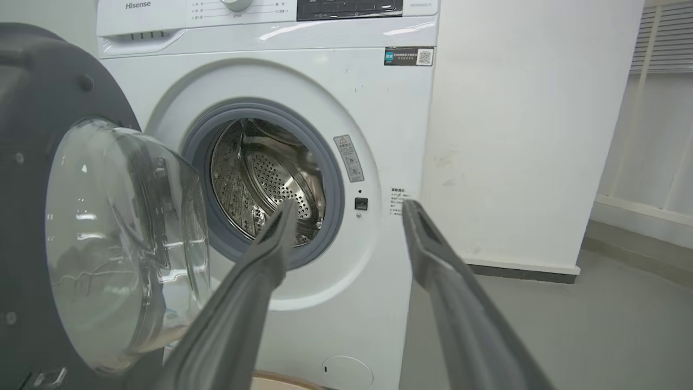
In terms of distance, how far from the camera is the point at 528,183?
94.6 centimetres

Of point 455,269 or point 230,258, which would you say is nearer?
point 455,269

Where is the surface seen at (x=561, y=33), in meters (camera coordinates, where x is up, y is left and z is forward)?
(0.494, -0.680, 0.792)

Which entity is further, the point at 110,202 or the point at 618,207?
the point at 618,207

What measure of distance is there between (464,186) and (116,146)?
1.004 meters

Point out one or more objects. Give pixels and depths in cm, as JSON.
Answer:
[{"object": "white wall", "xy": [530, 136], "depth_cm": 89.9}]

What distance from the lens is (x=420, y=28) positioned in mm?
361

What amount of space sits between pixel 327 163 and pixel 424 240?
384 mm

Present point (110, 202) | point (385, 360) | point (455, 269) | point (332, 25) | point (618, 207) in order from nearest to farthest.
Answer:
point (455, 269) < point (110, 202) < point (332, 25) < point (385, 360) < point (618, 207)

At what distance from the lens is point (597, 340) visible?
29.56 inches

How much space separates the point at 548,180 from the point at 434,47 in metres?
0.841

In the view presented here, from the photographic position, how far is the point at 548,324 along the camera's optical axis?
2.699 ft

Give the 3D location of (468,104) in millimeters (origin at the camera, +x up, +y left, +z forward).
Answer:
(305, -429, 912)

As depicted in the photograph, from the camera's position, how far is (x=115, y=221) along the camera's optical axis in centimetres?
24.0

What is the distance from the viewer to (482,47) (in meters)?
0.852

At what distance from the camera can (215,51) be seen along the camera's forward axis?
432 millimetres

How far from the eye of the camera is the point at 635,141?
1.063 meters

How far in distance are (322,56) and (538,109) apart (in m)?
0.833
